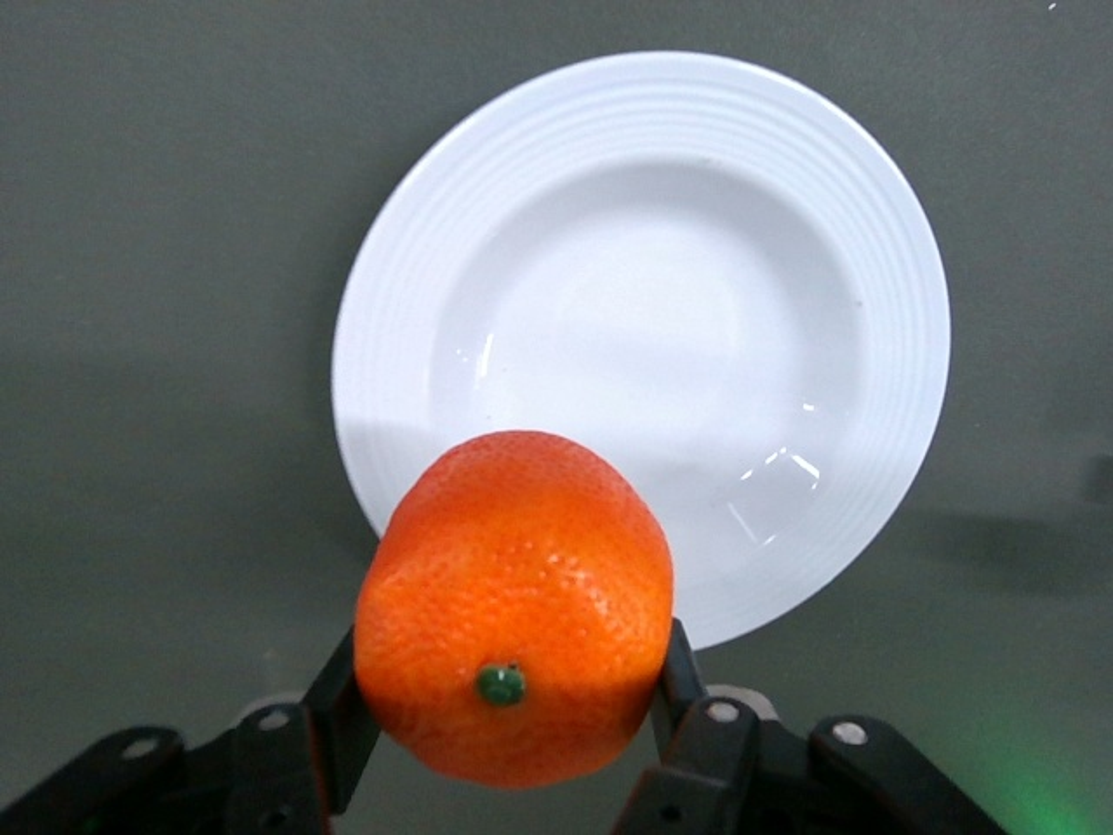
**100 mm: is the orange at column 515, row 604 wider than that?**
no

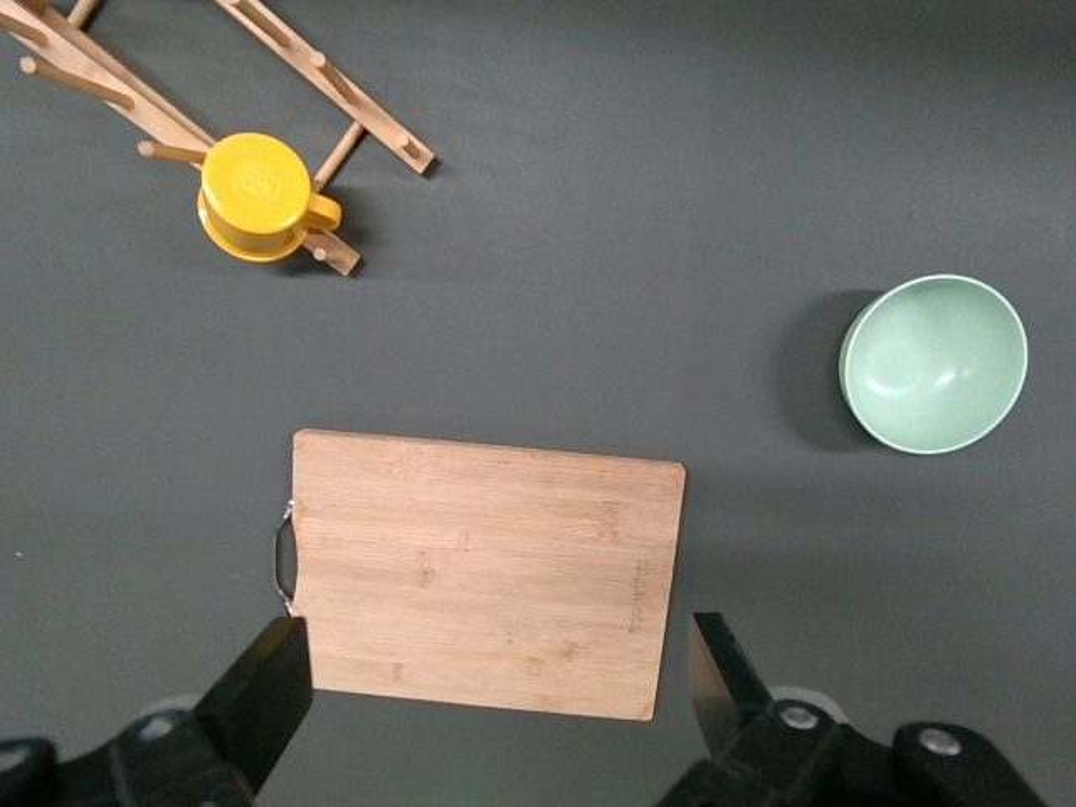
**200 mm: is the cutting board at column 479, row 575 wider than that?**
yes

